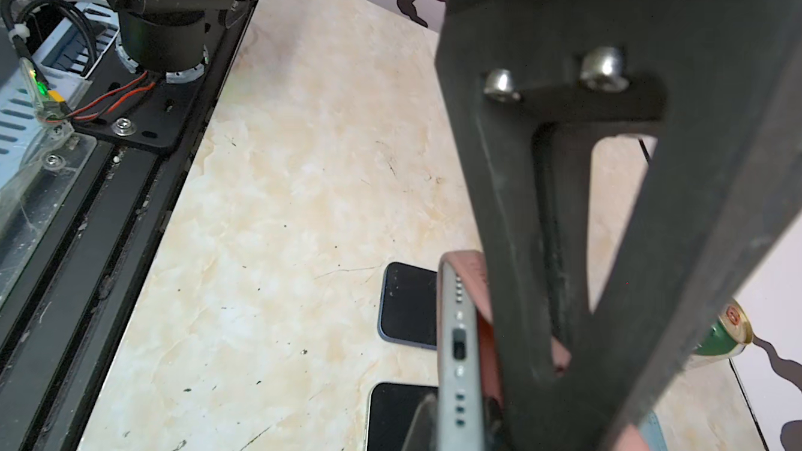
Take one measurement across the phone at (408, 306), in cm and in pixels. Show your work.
Real size ≈ 6.9 cm
Endpoints: (406, 343), (412, 266)
Size in pixels = √((412 − 406)² + (343 − 266)²) = 77 px
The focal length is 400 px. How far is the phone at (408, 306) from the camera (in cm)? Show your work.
Distance = focal length × real size ÷ size in pixels = 400 × 6.9 ÷ 77 = 35.8 cm
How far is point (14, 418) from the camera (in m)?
0.228
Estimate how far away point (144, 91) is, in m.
0.347
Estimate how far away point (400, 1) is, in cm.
69.2
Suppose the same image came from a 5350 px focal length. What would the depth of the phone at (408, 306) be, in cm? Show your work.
Distance = focal length × real size ÷ size in pixels = 5350 × 6.9 ÷ 77 = 479.4 cm
